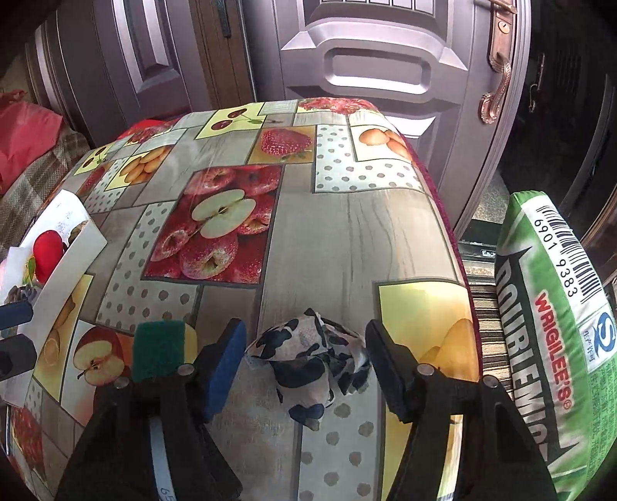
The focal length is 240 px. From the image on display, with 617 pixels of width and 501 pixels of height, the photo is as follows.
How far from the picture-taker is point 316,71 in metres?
0.502

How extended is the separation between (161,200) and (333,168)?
8.37 inches

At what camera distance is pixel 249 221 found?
0.216 m

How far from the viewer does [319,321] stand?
0.392ft

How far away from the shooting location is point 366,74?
1.606 feet

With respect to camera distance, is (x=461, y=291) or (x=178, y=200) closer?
(x=461, y=291)

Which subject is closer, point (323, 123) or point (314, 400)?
point (314, 400)

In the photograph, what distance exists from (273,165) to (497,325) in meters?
0.444

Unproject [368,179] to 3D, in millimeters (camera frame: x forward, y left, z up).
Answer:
(238, -67, 87)

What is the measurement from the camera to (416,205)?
209 mm

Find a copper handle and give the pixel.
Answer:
(505, 78)

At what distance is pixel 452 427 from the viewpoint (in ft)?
0.327

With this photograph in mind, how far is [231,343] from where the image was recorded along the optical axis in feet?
0.318

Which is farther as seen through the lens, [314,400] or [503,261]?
[503,261]

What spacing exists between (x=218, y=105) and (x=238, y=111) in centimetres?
17.9

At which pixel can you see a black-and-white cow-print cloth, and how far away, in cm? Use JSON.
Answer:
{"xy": [312, 362], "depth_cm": 11.0}

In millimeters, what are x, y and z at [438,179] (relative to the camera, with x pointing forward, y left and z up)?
(728, -481, 296)

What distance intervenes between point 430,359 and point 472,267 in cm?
106.1

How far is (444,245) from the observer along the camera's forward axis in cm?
18.3
